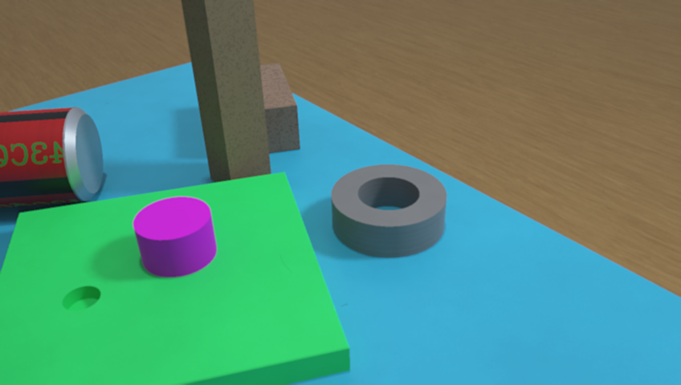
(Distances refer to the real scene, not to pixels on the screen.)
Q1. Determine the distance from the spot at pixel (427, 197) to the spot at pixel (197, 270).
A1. 11.9 cm

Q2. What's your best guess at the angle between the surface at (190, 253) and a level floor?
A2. 90°

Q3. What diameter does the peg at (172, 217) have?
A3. 3.5 cm

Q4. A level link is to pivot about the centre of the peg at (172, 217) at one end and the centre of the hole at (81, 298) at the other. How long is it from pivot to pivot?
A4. 4.7 cm

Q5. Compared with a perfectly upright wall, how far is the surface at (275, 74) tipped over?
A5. 90°

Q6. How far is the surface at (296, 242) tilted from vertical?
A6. 90°

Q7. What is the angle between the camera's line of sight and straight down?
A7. 58°

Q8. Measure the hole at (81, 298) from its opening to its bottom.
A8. 0.7 cm

